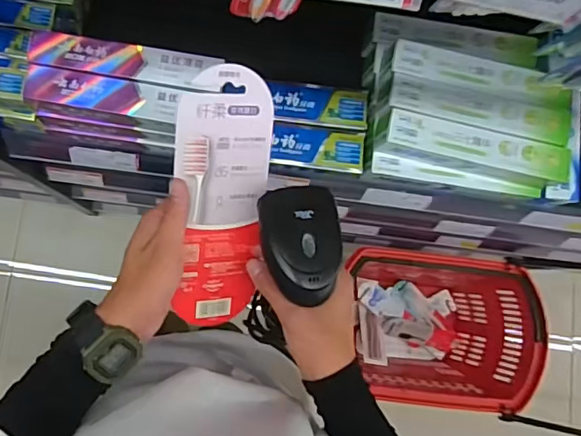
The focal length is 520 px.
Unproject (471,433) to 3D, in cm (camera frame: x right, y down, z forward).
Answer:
(57.9, 69.8, 183.5)

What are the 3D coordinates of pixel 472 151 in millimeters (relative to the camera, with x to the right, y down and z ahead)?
(216, -82, 664)

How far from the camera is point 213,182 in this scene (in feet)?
1.38

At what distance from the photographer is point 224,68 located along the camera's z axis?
39.2 centimetres

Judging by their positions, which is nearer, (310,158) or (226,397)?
(226,397)

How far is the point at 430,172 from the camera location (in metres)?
0.70

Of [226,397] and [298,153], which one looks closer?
[226,397]

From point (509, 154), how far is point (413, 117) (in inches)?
4.97

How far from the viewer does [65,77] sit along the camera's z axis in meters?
0.54

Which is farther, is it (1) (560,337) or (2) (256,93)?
(1) (560,337)

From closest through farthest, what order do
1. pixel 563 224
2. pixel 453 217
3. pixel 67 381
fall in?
pixel 67 381 → pixel 563 224 → pixel 453 217

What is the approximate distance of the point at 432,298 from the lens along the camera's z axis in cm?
147.1

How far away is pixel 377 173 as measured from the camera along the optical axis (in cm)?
71.1

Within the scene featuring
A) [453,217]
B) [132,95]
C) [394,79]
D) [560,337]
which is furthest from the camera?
[560,337]

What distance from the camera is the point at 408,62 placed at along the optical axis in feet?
2.13

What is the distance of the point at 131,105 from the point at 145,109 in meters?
0.02

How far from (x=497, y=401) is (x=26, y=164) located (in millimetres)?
1075

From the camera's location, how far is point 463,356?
4.669 ft

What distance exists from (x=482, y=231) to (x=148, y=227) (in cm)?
73.6

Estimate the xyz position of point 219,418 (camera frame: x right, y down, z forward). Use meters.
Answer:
(-0.052, 0.142, 0.377)

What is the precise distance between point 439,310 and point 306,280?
3.777 feet

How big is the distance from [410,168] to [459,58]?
0.15 metres

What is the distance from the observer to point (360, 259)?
3.851 ft
